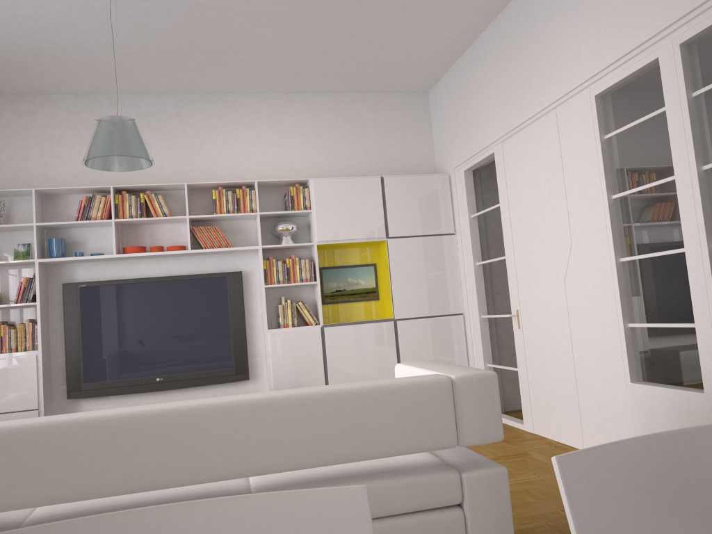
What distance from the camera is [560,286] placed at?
4.53 metres

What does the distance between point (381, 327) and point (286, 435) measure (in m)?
4.06

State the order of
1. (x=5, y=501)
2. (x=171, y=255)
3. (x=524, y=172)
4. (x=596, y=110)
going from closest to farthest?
1. (x=5, y=501)
2. (x=596, y=110)
3. (x=524, y=172)
4. (x=171, y=255)

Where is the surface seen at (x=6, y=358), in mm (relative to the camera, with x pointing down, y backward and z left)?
(913, -5397, 3059)

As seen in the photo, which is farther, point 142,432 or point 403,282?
point 403,282

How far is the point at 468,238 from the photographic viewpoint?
610cm

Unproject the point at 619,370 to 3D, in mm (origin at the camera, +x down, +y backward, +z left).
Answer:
(743, -3920, -1678)

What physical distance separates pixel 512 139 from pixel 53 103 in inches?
174

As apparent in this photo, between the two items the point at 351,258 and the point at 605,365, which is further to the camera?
the point at 351,258

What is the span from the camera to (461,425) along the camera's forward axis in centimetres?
226

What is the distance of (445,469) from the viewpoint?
2269 millimetres

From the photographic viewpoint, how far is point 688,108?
3228 millimetres

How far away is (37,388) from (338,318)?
2.83 metres

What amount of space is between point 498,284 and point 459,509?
4241mm

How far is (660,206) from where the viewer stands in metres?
3.54

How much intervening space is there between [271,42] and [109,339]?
10.2ft

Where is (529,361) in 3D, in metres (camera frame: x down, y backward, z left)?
(0.89, -5.07, -1.43)

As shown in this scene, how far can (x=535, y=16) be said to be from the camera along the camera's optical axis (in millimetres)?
4643

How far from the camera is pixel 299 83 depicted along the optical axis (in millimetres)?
6340

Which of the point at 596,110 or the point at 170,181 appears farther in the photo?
the point at 170,181

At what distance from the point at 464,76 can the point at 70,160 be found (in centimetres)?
393

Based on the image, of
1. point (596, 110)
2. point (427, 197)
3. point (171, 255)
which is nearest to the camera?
point (596, 110)

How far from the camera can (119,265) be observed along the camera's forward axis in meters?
5.96
